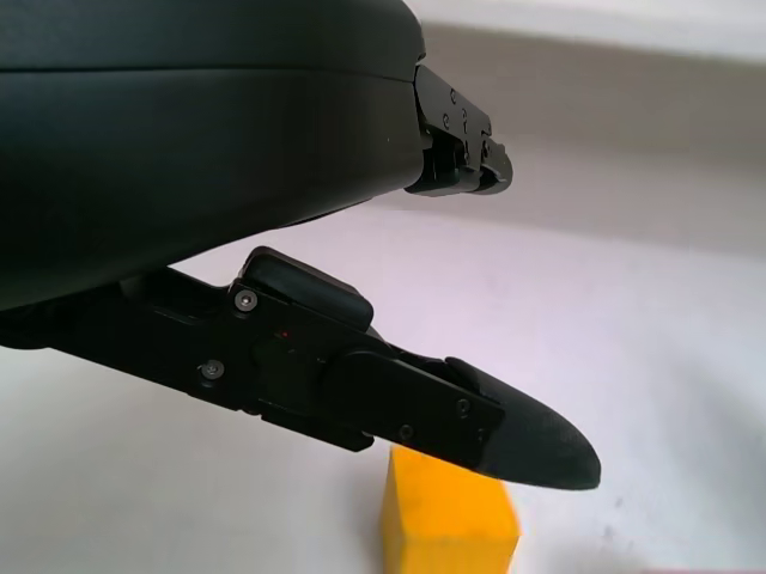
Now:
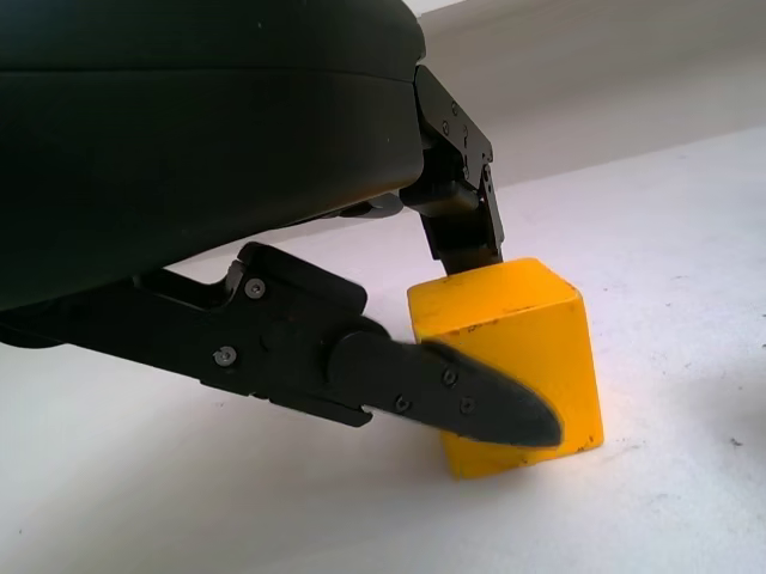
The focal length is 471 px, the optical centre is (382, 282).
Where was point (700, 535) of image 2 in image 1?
out of view
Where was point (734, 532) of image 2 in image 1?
out of view
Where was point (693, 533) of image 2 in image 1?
out of view
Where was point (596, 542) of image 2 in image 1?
out of view
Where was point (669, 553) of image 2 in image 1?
out of view
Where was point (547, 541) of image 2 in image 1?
out of view
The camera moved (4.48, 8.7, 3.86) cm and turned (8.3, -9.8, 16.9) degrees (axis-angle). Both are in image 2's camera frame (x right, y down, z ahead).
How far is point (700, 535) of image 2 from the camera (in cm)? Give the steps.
Same point in image 1: out of view, so can't triangulate
Estimated depth ≈ 11.6 cm
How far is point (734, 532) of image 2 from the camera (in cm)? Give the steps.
Same point in image 1: out of view, so can't triangulate
Estimated depth ≈ 11.4 cm
